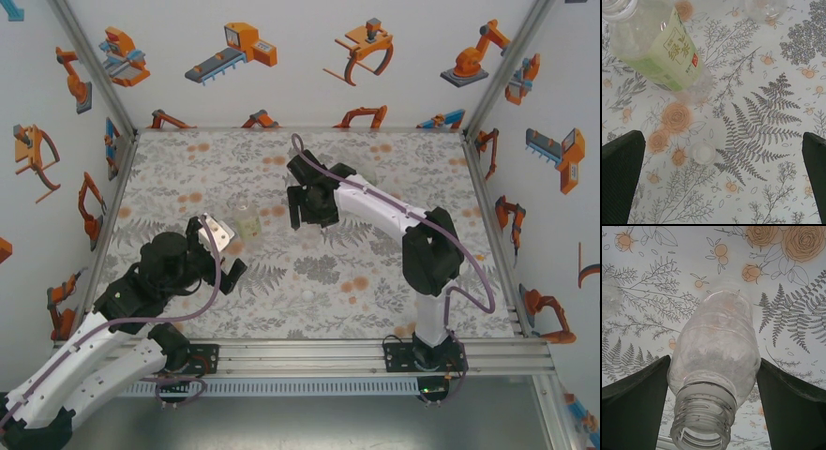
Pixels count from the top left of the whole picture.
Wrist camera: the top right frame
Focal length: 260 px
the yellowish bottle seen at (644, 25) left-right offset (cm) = left: 6
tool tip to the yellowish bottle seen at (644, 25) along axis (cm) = 9
